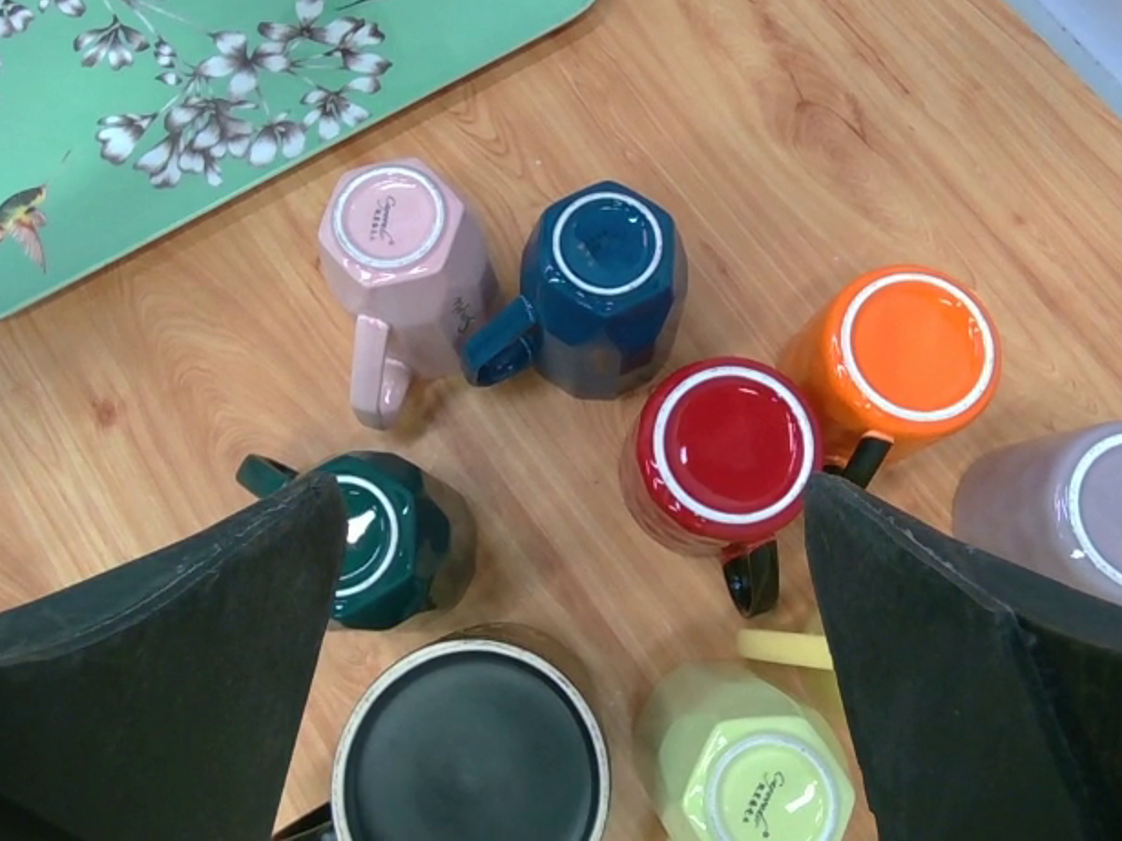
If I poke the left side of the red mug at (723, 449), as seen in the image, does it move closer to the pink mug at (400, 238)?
No

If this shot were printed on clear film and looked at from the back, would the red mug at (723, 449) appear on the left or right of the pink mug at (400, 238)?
Left

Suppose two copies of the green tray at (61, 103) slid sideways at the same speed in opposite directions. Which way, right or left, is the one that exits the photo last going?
Right

